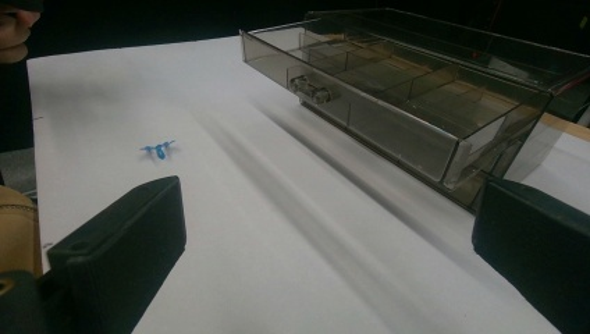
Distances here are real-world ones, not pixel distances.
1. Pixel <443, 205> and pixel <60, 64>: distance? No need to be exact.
54 cm
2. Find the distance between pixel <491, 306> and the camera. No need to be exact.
18 cm
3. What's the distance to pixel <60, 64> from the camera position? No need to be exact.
45 cm
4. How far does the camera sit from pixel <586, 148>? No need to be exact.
34 cm
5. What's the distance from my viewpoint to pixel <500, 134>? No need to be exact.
18 cm
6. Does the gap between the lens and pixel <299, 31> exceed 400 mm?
nope
